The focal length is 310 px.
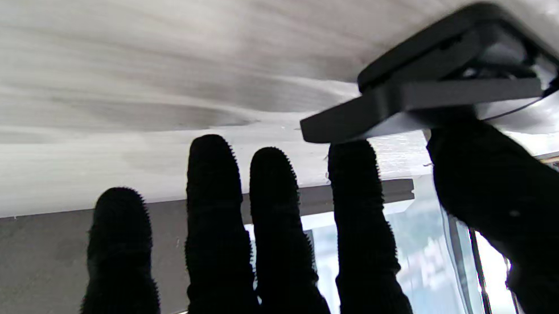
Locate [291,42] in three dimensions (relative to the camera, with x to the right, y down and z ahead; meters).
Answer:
(0.003, -0.024, 0.066)

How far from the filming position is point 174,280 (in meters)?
0.42

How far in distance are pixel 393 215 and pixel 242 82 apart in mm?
709

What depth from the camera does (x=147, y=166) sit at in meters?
0.17

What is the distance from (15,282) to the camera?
331 mm

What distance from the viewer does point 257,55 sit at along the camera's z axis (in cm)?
7.0

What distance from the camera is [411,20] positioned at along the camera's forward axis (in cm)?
6.3

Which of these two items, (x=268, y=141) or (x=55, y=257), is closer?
(x=268, y=141)

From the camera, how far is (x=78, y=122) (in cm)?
9.4

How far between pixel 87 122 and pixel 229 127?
0.04 meters

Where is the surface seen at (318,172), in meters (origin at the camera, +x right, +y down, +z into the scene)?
(0.040, 0.015, 0.310)

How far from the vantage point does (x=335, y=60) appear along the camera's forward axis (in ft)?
0.25

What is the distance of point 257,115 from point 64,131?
59 mm

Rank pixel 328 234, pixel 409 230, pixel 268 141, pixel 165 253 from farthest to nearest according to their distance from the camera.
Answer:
pixel 409 230
pixel 328 234
pixel 165 253
pixel 268 141

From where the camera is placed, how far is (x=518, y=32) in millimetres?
63

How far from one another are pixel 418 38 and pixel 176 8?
4.9 cm

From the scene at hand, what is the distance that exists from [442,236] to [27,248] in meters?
0.85

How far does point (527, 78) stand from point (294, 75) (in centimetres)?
6.0

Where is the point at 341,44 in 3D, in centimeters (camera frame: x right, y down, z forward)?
(1.4, -2.5, 6.9)

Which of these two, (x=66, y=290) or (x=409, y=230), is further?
(x=409, y=230)

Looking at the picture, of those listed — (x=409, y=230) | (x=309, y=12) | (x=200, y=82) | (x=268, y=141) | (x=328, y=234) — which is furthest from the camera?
(x=409, y=230)

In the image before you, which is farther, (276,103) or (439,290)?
(439,290)

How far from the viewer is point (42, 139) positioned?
105 millimetres
